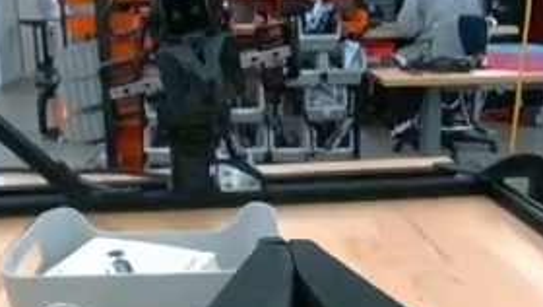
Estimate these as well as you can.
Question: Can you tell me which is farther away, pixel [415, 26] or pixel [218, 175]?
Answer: pixel [415, 26]

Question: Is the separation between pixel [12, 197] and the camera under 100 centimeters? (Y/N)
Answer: Y

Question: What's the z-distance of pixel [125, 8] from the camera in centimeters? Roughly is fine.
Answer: 235

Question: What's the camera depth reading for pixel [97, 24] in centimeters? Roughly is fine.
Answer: 238

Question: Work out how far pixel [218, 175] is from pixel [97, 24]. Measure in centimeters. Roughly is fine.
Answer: 180

